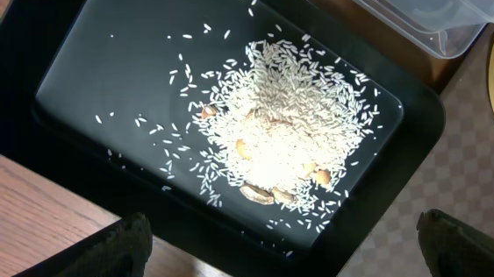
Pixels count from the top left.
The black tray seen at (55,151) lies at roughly 8.0 inches from the camera.
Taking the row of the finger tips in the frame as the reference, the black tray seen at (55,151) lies above it.
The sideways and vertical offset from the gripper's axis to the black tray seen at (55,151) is 6.4 inches to the left and 1.3 inches down.
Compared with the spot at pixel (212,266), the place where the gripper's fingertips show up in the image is higher.
